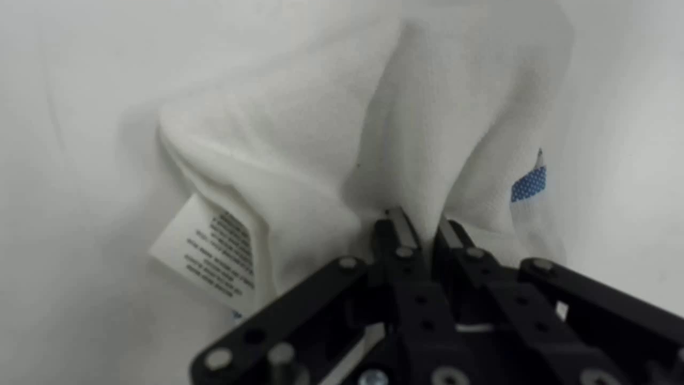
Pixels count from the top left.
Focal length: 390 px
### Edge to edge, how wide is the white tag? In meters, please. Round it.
0.04 meters

